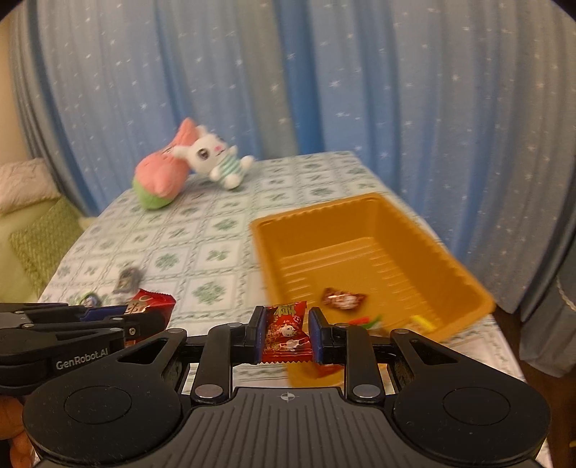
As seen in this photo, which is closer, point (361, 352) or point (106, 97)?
point (361, 352)

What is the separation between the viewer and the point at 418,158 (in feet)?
2.545

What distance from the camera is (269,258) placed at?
0.325 m

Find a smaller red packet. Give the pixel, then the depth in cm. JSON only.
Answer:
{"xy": [286, 313], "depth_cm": 13.4}

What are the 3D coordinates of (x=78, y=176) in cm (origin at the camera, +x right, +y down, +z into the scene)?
(-112.8, -39.3, 110.0)

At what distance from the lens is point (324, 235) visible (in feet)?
1.334

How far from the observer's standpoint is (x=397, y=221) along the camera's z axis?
351 mm

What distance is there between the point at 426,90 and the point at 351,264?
64.6 cm

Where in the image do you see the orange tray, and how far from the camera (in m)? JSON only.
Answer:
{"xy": [364, 212], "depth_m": 0.408}

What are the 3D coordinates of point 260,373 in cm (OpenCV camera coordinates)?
(-2.8, 13.0, 26.2)

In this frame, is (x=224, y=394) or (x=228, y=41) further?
(x=228, y=41)

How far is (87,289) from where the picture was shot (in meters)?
0.409

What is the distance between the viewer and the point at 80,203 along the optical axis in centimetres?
116.8

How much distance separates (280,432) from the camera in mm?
45

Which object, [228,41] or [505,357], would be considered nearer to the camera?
[505,357]

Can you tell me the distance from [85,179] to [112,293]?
1.184m

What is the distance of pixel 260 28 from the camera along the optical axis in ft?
1.820

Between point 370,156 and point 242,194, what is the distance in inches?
18.56

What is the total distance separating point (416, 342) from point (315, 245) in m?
0.333
